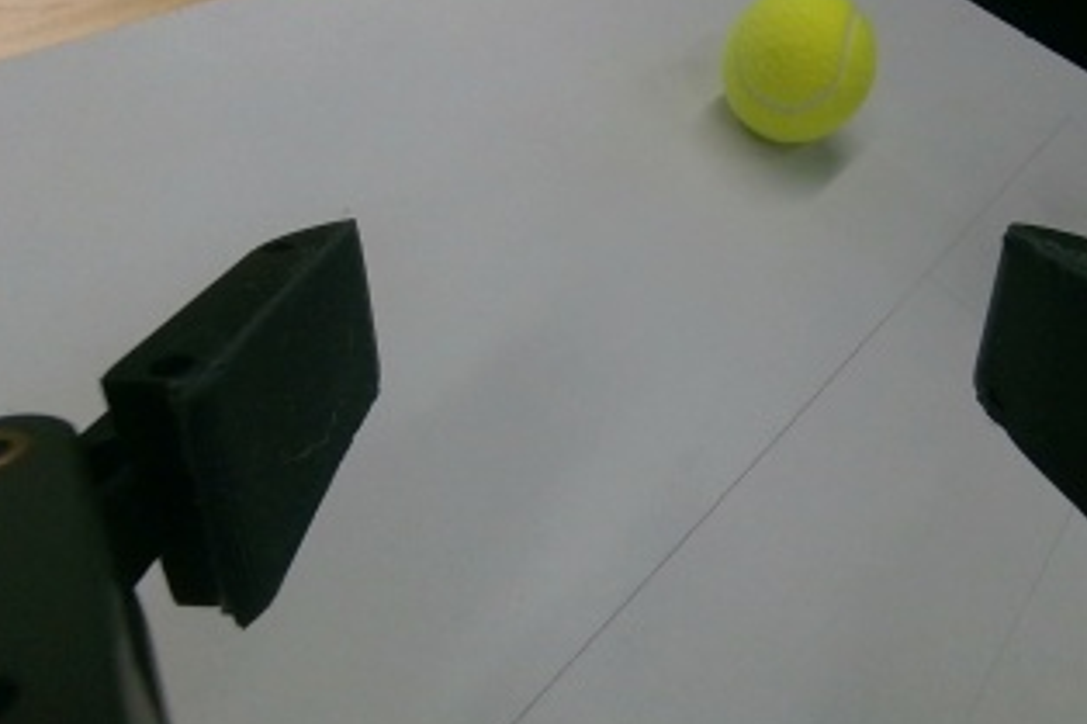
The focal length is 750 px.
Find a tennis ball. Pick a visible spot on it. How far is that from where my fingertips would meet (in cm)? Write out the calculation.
Where the fingertips would meet: at (662, 296), depth: about 10.8 cm
Tennis ball: at (801, 43), depth: about 30.2 cm
Forward = object depth - fingertip depth = 30.2 - 10.8 = 19.4 cm
Right of the fingertips: about 6.4 cm
Down from the fingertips: about -11.1 cm
Total distance = sqrt(forward^2 + right^2 + down^2) = sqrt(19.4^2 + 6.4^2 + (-11.1)^2) = 23.2 cm
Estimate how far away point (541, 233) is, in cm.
28.5
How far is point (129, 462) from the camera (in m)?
0.068
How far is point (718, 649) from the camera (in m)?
0.209
